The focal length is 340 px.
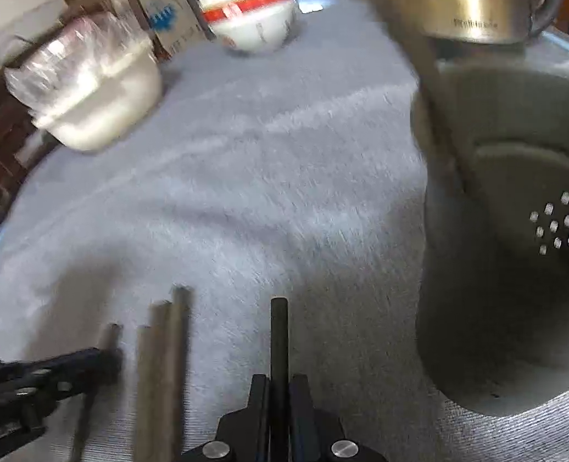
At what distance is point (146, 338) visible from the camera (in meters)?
0.164

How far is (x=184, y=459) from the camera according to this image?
0.065 m

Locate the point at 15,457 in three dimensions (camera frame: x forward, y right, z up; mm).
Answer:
(134, -185, -142)

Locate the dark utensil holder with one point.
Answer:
(560,259)

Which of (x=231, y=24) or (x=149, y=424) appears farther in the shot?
(x=231, y=24)

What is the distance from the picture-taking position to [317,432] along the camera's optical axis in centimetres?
8.0

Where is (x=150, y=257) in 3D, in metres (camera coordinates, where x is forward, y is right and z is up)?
(0.204, -0.085, -0.015)

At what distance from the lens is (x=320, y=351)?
132 millimetres

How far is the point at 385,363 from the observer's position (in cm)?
12.1

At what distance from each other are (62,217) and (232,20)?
0.945ft

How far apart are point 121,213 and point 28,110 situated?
447mm

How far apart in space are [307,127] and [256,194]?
0.072 metres

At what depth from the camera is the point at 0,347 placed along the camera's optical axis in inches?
8.20

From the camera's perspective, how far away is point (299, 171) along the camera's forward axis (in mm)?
210

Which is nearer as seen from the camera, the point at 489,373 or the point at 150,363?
the point at 489,373

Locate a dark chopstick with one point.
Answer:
(279, 336)

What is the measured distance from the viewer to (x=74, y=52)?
0.284 meters

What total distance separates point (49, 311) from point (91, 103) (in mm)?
234
